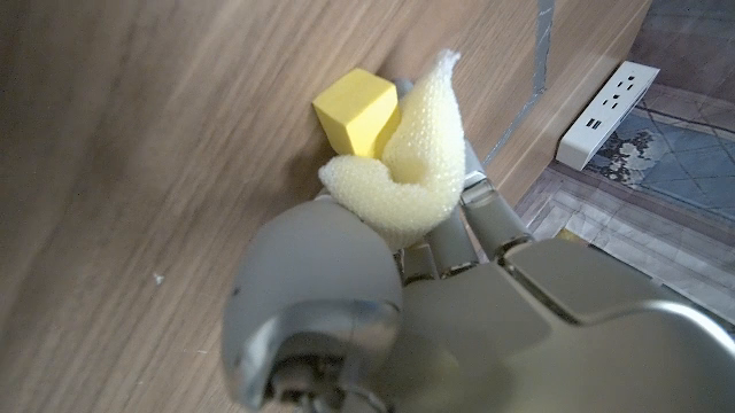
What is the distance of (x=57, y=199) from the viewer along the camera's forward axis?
5.9cm

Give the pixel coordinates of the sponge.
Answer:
(409, 161)

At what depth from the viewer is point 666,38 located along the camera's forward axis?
346 mm

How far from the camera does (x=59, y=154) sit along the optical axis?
0.06m

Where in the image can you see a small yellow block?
(358, 111)

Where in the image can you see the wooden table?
[137,126]

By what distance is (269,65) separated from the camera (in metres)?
0.07
